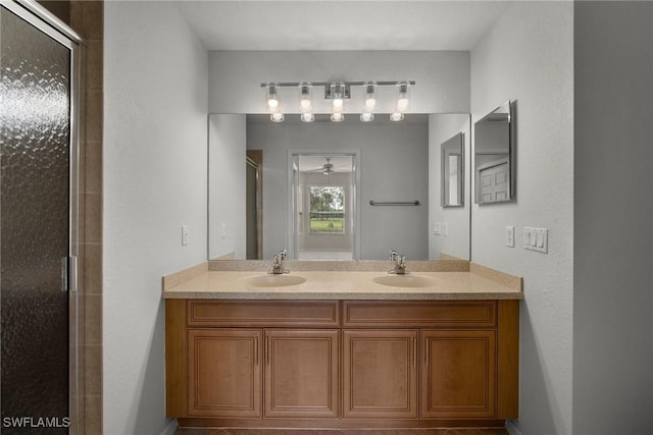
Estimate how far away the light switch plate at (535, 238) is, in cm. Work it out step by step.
Opposite edges: (535, 227), (535, 251)
Actual span ≈ 11.1 cm
Apparent span = 251 − 227 = 24 px
Focal length ≈ 390 px
Distance from the camera = focal length × actual span ÷ apparent span = 390 × 11.1 ÷ 24 = 180.4 cm
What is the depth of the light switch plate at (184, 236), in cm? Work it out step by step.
Opposite edges: (184, 225), (184, 246)
Actual span ≈ 12.1 cm
Apparent span = 246 − 225 = 21 px
Distance from the camera = focal length × actual span ÷ apparent span = 390 × 12.1 ÷ 21 = 224.7 cm
